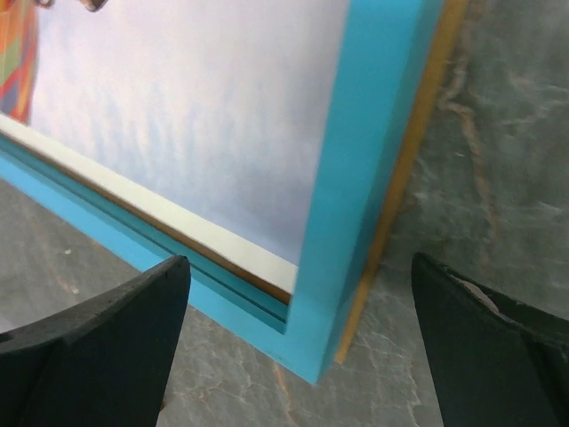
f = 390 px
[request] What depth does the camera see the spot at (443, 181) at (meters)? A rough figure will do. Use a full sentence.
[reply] Seen from the camera, the spot at (443, 181) lies at a depth of 0.13 m.
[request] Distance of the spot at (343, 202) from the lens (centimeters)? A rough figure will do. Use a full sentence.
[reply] The spot at (343, 202) sits 13 cm from the camera.
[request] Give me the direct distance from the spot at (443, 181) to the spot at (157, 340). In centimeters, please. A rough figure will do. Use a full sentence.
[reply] As the crow flies, the spot at (443, 181) to the spot at (157, 340) is 11 cm.
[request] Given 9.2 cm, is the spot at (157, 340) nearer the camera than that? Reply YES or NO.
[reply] NO
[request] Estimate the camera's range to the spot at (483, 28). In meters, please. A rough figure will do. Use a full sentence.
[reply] The spot at (483, 28) has a depth from the camera of 0.11 m.
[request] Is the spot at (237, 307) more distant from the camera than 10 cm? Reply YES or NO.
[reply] YES
